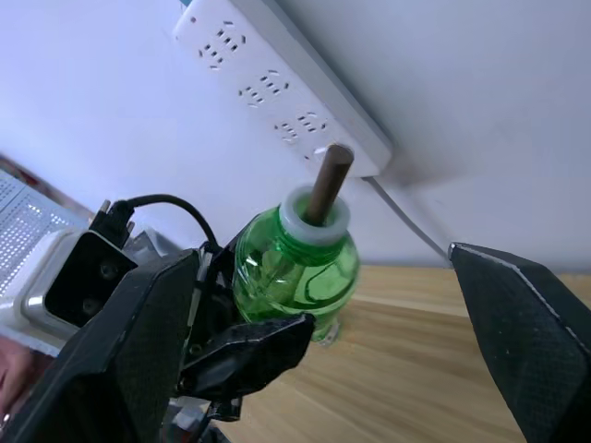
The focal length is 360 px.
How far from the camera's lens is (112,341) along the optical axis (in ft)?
0.20

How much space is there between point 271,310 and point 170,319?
5.9 centimetres

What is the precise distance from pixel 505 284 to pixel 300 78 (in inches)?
8.79

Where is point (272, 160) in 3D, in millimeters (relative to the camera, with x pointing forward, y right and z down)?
(429, -26, -74)

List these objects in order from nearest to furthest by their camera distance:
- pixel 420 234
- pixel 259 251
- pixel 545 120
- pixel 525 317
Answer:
pixel 525 317
pixel 259 251
pixel 545 120
pixel 420 234

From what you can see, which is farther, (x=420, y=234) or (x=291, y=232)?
(x=420, y=234)

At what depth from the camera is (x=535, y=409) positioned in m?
0.07

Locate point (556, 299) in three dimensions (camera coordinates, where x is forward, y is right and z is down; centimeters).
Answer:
(6.6, 4.8, 1.4)

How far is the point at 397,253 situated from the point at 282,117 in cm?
26.7

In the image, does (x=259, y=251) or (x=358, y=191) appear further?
(x=358, y=191)

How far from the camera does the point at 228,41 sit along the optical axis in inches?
10.09

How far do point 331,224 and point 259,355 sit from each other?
52 millimetres

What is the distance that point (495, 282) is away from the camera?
82mm

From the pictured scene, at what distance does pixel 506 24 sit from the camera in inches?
7.93

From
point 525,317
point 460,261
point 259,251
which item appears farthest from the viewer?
point 259,251

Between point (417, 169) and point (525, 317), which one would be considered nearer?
point (525, 317)

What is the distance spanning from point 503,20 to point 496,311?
19.4 centimetres

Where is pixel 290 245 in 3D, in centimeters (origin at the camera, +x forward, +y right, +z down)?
(11.9, -0.2, 0.8)

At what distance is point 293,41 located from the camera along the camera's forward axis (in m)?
0.24

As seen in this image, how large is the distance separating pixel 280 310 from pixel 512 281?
0.08 meters

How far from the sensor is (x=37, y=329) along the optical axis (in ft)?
0.48

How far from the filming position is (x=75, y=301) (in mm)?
157

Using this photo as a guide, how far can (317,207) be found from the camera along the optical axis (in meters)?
0.11
